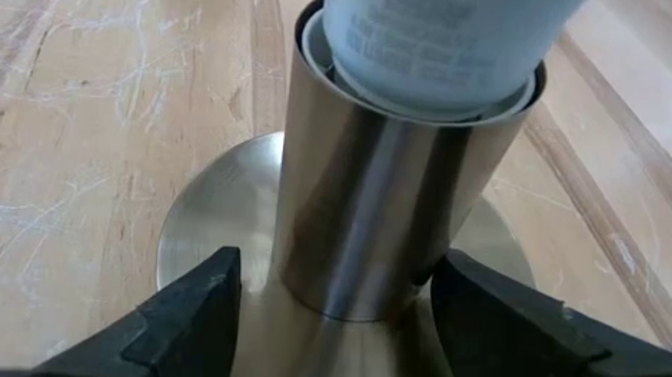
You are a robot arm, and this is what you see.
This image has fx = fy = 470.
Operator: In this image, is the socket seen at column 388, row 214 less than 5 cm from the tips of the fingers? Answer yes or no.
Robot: Yes
